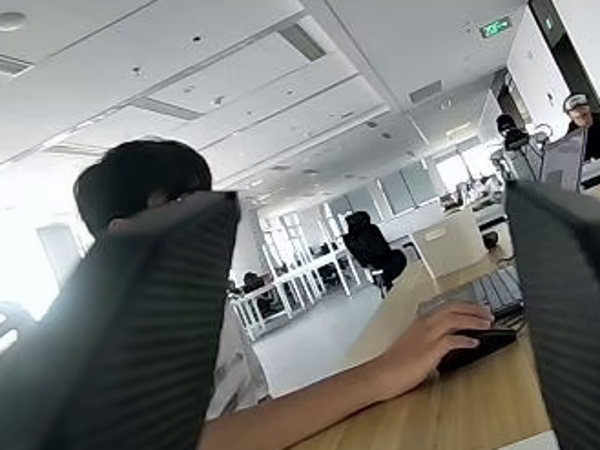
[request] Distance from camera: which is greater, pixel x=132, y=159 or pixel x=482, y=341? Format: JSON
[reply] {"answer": "pixel x=132, y=159"}
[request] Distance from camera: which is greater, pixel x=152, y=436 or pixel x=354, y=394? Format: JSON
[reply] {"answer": "pixel x=354, y=394"}
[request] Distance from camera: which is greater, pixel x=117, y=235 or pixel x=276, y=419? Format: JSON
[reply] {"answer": "pixel x=276, y=419"}
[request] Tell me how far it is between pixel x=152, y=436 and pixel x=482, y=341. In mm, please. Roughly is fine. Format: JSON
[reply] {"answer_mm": 666}
